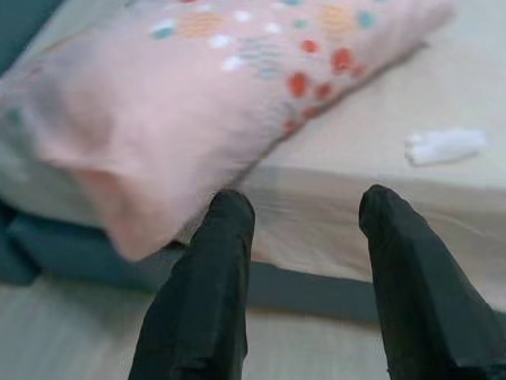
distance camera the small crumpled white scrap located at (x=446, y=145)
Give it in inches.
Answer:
It's roughly 24.0 inches from the lens.
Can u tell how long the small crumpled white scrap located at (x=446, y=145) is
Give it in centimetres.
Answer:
I'd say 11.3 centimetres.
